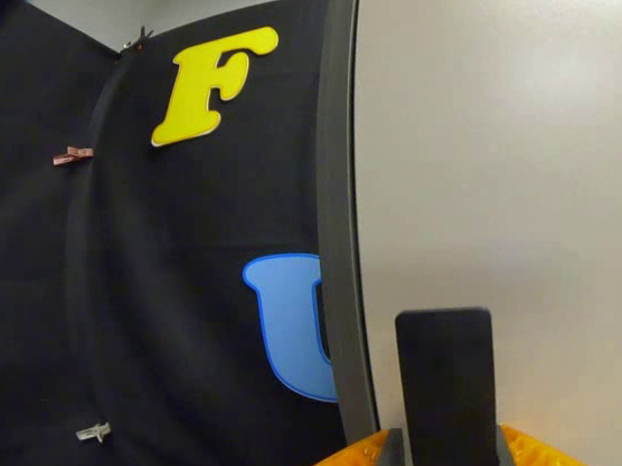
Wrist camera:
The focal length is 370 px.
Tell me how far into the scene point column 312, row 48 sits, measured from the camera. (in centimeters) Roughly is fine. Leave out the unit.
Answer: 67
Is it point column 464, row 283 or point column 180, row 338 that's closer to the camera?
Answer: point column 464, row 283
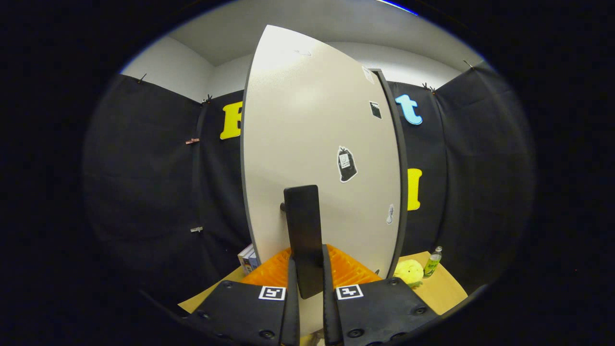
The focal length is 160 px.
Tell me how far into the scene point column 224, row 146 sits, measured from the camera. (in centimeters) Roughly is fine. Leave out the unit.
Answer: 86
